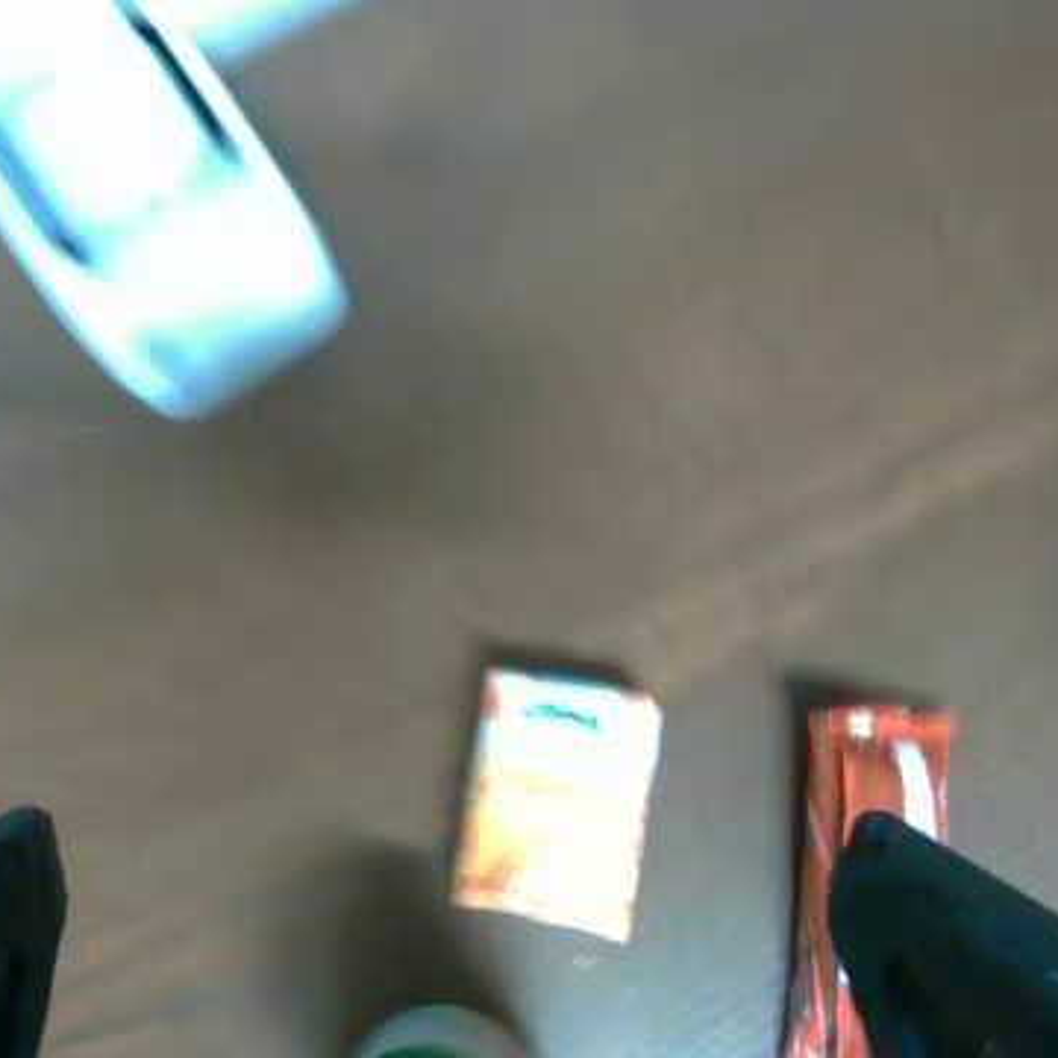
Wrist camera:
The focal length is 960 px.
### Could you tell me the width of the orange-and-white wrapper seen at (553, 836), in centimeters? Round it.
5

